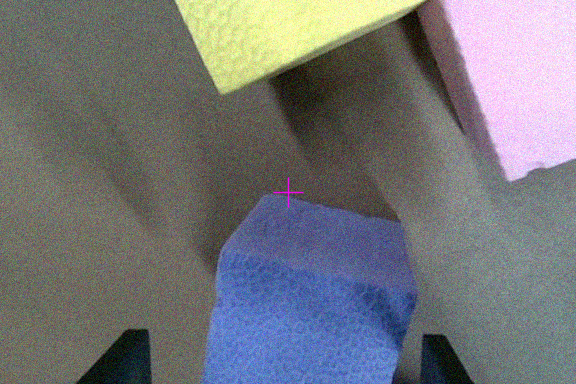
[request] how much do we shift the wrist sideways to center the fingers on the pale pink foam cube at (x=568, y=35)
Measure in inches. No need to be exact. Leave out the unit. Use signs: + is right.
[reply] +3
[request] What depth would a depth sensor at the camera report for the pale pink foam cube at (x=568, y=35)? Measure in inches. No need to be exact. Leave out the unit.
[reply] 4
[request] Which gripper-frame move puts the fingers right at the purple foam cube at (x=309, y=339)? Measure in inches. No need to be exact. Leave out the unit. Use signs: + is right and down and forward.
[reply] (+0, -1, -1)
